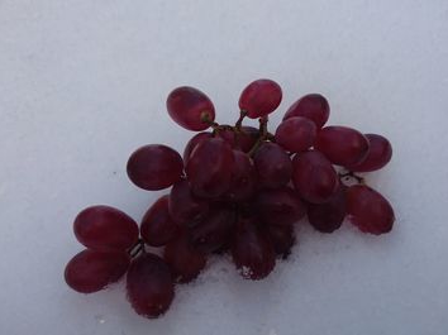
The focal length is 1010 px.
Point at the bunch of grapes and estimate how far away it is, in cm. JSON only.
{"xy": [232, 196], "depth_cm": 36.4}
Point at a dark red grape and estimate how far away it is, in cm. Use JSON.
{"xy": [149, 286], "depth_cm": 36.9}
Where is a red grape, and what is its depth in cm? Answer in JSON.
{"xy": [95, 269], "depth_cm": 37.3}
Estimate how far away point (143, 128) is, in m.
0.418
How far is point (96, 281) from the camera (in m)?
0.374
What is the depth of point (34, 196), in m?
0.405
